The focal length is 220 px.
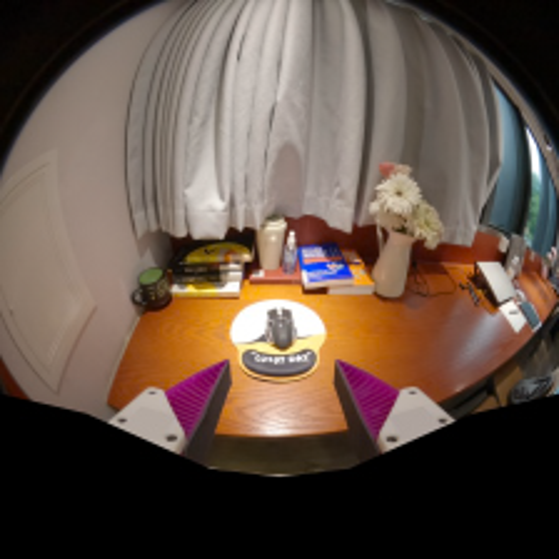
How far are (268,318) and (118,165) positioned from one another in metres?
0.564

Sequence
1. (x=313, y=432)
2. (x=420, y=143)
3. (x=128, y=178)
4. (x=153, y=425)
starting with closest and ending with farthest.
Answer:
(x=153, y=425), (x=313, y=432), (x=128, y=178), (x=420, y=143)

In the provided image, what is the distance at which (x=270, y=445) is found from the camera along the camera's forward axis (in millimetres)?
894

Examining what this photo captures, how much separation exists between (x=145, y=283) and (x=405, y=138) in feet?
3.006

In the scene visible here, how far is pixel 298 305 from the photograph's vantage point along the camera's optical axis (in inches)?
23.65

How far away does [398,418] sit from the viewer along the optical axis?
0.071 metres

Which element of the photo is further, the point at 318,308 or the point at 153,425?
the point at 318,308

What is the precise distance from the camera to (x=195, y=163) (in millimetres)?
435

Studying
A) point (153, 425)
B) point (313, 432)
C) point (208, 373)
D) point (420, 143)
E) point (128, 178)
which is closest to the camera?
point (153, 425)

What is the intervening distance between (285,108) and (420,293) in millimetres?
709

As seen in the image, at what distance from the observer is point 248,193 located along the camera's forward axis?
1.663 ft

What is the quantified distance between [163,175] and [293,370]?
0.555 metres

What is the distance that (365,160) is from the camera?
526mm

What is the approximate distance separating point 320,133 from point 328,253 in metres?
0.400

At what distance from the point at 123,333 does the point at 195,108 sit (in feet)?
1.932

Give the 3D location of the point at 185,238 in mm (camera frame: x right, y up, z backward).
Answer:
(-349, 150, -750)

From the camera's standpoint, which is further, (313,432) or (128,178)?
(128,178)

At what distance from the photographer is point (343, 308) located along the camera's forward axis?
0.602m

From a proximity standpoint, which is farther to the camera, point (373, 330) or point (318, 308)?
point (318, 308)

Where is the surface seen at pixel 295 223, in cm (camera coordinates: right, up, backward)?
(5.5, 19.2, -74.0)

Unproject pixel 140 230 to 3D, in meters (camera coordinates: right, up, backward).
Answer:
(-0.394, 0.136, -0.517)

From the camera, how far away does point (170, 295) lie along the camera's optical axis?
0.594 metres

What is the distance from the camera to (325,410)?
36.4 centimetres
